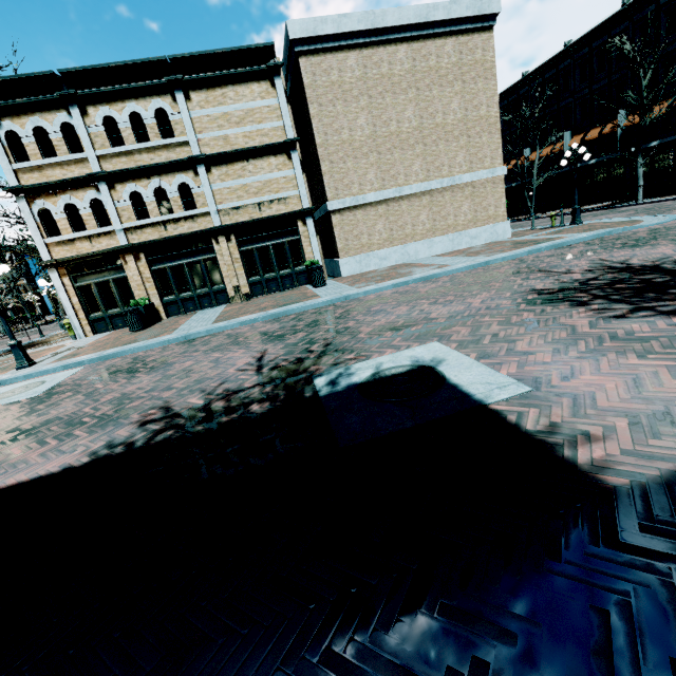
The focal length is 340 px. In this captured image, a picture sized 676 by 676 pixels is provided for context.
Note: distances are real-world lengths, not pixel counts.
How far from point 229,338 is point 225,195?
8720 mm

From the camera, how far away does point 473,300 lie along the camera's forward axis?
7.37 meters

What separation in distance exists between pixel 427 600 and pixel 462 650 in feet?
0.82

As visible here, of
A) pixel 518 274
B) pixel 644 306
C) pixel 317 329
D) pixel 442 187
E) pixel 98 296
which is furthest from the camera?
pixel 442 187

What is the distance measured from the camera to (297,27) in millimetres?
13695

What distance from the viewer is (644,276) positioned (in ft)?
21.0

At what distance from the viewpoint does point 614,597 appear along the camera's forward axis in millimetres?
1585

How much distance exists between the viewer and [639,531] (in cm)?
185

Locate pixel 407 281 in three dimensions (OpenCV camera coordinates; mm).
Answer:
(2268, -1852, 11078)

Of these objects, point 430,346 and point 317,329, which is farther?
point 317,329

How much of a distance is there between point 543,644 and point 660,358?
11.1 feet

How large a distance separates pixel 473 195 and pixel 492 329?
14.3 meters

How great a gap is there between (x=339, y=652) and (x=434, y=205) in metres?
17.8

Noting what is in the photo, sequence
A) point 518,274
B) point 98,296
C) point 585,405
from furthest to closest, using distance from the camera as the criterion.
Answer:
point 98,296, point 518,274, point 585,405

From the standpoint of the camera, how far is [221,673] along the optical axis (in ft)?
5.34

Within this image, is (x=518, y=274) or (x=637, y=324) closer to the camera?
(x=637, y=324)

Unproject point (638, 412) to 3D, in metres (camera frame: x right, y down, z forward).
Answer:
(2.47, 0.61, 2.78)

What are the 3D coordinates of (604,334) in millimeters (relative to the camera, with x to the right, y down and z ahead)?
(3421, -47, 4336)

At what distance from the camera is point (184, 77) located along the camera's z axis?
13.3m

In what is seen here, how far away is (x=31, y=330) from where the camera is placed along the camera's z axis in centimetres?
3073

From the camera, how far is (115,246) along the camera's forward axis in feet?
46.0

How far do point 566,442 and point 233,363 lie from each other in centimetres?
553

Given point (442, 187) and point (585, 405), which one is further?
point (442, 187)
